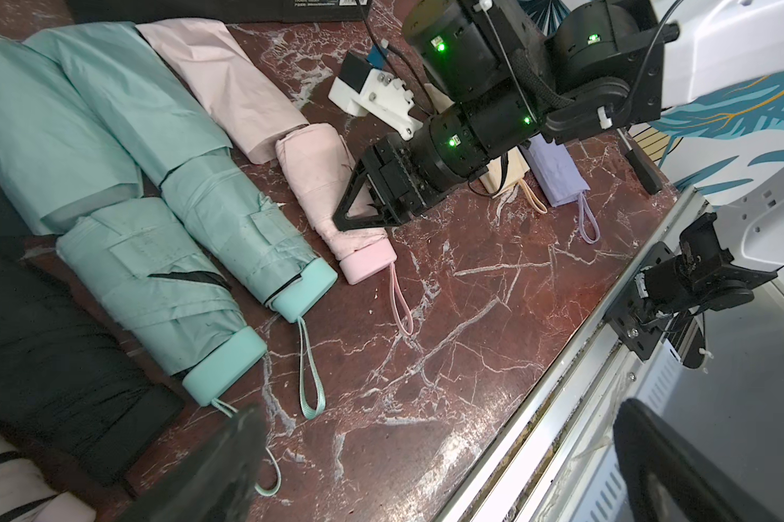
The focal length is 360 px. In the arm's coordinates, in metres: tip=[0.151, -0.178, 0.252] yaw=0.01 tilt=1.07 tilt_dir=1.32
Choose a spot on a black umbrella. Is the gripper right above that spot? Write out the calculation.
Black umbrella: at (33, 337)
Spot straight below the gripper: (314, 434)
Error right in the image ~ -0.183 m
Error up in the image ~ 0.048 m
Image right, in the arm's axes = (cos(yaw), sin(yaw)) = (cos(0.01), sin(0.01)) = (1.000, 0.010)
Image up, in the arm's axes = (-sin(yaw), cos(yaw)) = (-0.010, 1.000)
Move = error right * image right + error up * image up = -0.183 * (1.000, 0.010) + 0.048 * (-0.010, 1.000) = (-0.183, 0.046) m
Target = tip + move = (0.151, -0.178) + (-0.183, 0.046) = (-0.032, -0.132) m
Distance to move = sqrt((-0.183)**2 + 0.046**2) = 0.189 m
Lined up (within 0.02 m)? 0.189 >= 0.02, so no
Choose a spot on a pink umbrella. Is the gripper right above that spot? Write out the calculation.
Pink umbrella: at (313, 171)
Spot straight below the gripper: (314, 434)
Error right in the image ~ -0.043 m
Error up in the image ~ 0.207 m
Image right, in the arm's axes = (cos(yaw), sin(yaw)) = (cos(0.01), sin(0.01)) = (1.000, 0.010)
Image up, in the arm's axes = (-sin(yaw), cos(yaw)) = (-0.010, 1.000)
Move = error right * image right + error up * image up = -0.043 * (1.000, 0.010) + 0.207 * (-0.010, 1.000) = (-0.045, 0.207) m
Target = tip + move = (0.151, -0.178) + (-0.045, 0.207) = (0.106, 0.029) m
Distance to move = sqrt((-0.045)**2 + 0.207**2) = 0.212 m
Lined up (within 0.02 m)? 0.212 >= 0.02, so no
